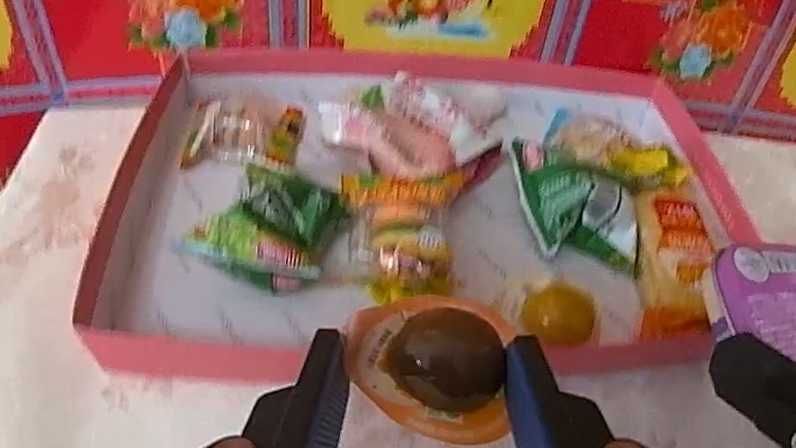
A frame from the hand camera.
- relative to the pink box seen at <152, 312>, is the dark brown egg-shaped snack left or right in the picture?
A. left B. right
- B
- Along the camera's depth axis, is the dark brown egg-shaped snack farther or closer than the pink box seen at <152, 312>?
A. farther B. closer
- B
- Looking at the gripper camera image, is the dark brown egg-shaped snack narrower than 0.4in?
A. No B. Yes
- A
